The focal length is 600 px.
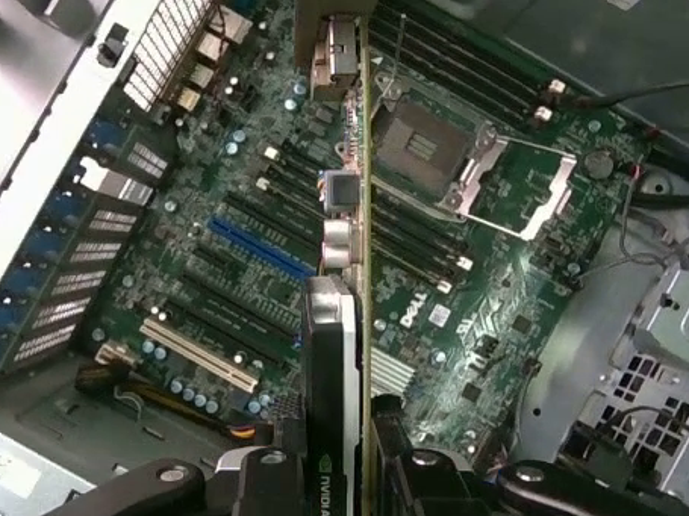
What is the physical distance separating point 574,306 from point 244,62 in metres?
0.291

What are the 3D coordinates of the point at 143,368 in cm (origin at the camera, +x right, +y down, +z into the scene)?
(-13.8, 7.6, 40.2)

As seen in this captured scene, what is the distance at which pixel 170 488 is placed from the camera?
0.097 m

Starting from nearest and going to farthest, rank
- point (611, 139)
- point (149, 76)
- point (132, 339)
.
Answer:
point (149, 76) → point (132, 339) → point (611, 139)

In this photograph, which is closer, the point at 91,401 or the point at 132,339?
the point at 91,401

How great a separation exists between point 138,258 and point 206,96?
0.121 m

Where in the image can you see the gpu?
[342, 318]

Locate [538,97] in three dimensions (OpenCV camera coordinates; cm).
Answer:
(13.2, -11.0, 41.3)

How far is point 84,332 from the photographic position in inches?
15.65

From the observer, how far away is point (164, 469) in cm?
10.3

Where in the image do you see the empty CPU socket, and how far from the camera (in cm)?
(426,144), 41.6 cm

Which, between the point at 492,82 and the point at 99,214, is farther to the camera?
the point at 492,82

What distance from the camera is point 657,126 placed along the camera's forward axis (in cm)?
42.4

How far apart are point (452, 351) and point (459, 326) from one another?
0.061 feet

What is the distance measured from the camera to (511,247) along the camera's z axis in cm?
42.5

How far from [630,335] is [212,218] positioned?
31.2 cm

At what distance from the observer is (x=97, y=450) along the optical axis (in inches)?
11.50

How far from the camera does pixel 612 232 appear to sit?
0.435 meters

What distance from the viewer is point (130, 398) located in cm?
36.0
